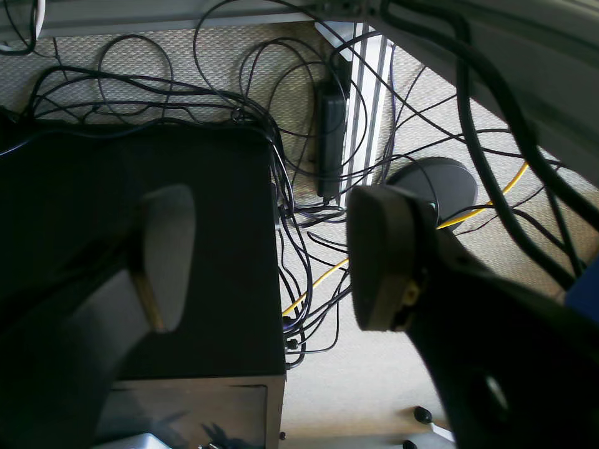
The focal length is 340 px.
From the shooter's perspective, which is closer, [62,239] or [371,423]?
[62,239]

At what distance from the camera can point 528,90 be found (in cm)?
19.5

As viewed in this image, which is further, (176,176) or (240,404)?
(176,176)

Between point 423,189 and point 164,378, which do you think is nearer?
point 164,378

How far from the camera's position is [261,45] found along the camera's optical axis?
56.0 centimetres

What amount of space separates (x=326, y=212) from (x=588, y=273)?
0.615 meters

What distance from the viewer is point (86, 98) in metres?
0.582

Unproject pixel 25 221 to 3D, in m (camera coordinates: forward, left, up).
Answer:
(0.376, 0.322, 0.004)

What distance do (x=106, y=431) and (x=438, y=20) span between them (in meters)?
0.451

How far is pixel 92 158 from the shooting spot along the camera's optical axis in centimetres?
49.4

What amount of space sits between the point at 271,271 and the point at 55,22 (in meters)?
0.483

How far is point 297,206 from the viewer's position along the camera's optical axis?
72.9 cm

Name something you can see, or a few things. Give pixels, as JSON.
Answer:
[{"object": "black computer case", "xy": [79, 237]}]

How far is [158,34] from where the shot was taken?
0.538 m

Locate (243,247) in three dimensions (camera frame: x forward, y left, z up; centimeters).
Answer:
(36.7, 6.2, -2.6)

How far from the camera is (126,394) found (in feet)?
0.874

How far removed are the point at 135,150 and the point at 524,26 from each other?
50.4 centimetres

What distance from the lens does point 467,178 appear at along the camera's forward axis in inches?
29.64
